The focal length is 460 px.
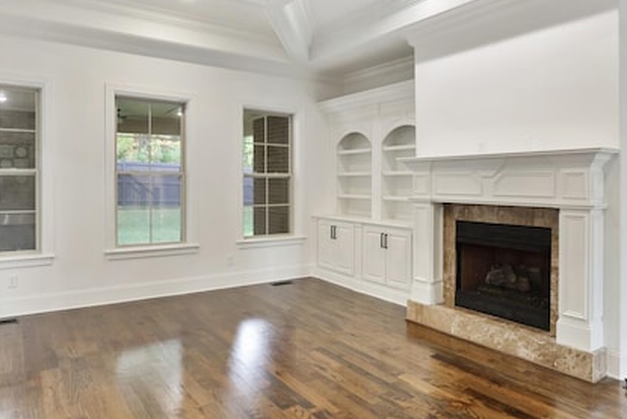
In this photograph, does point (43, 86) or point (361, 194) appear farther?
point (361, 194)

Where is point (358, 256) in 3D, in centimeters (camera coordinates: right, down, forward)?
(54, 57, 575)

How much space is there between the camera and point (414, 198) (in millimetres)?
4529

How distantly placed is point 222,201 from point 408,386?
3.42 metres

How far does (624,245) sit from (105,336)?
4153 mm

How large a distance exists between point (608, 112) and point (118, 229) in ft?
15.7

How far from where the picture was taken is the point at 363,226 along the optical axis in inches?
224

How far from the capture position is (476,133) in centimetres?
416

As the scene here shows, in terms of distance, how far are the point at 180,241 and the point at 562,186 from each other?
4.10 meters

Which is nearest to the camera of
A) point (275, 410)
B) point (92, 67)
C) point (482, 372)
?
point (275, 410)

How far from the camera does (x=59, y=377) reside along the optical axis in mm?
3119

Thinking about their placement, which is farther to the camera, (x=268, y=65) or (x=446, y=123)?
(x=268, y=65)

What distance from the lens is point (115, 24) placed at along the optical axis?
184 inches

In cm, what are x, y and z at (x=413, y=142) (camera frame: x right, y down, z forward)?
(123, -85, 578)

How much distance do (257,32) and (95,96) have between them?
2.09 metres

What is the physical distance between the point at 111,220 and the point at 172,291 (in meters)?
1.11

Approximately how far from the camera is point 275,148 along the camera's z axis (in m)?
6.41

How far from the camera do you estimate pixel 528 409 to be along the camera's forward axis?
9.46 ft

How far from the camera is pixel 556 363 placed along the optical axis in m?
3.49

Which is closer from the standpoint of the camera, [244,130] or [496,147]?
[496,147]

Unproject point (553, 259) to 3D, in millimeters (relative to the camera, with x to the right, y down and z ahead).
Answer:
(1810, 367, 3624)

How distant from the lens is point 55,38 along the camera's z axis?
4563 millimetres

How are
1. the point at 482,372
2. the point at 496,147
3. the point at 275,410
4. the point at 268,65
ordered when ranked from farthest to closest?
1. the point at 268,65
2. the point at 496,147
3. the point at 482,372
4. the point at 275,410
